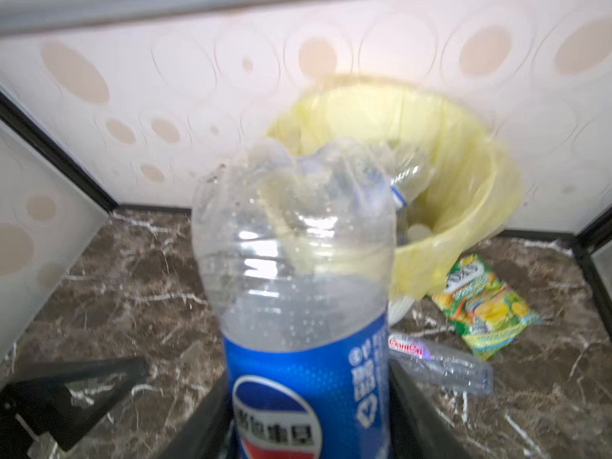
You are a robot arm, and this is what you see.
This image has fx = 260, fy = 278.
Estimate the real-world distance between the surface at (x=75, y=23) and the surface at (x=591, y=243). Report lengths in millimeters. about 970 mm
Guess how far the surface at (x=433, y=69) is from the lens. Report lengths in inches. about 13.9 in
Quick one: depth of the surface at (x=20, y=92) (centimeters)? about 53.4 cm
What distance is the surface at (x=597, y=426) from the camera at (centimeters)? about 34.5 cm
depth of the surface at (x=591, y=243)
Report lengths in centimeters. about 49.8 cm
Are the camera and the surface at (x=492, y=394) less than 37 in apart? yes
